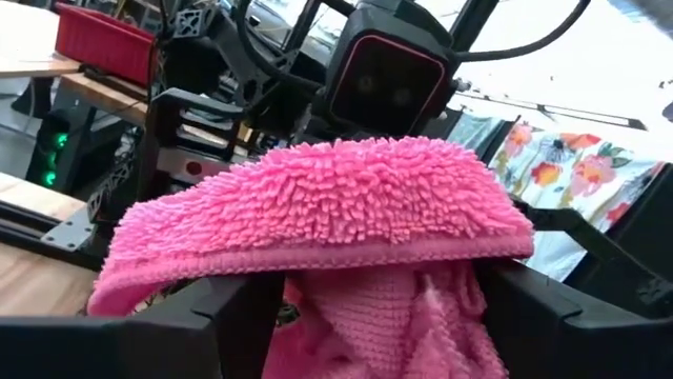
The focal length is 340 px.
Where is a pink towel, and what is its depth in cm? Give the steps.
Location: (372, 214)
Endpoints: (108, 258), (473, 258)
Size in pixels = 473 − 108 = 365 px
Real size ≈ 8.9 cm
Distance = focal length × real size / size in pixels = 340 × 8.9 / 365 = 8.3 cm
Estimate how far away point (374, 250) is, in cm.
7.3
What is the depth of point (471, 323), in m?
0.082
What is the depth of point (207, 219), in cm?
8.2
